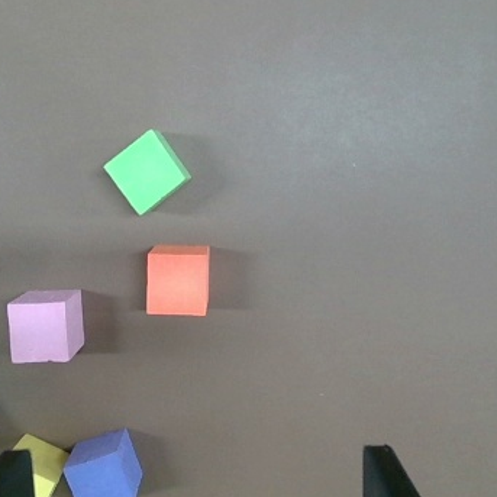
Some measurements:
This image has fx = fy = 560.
1. If you numbered the green cube @ column 148, row 171 and the purple block @ column 45, row 319 from right to left, which would get number 1: the purple block @ column 45, row 319 or the green cube @ column 148, row 171?
The green cube.
2. Once the picture is given a quarter turn to the left, is the purple block @ column 45, row 319 positioned lower or higher than the green cube @ column 148, row 171?
Lower.
3. Scanning the photo from top to bottom, do you reach the purple block @ column 45, row 319 after the green cube @ column 148, row 171?
Yes.
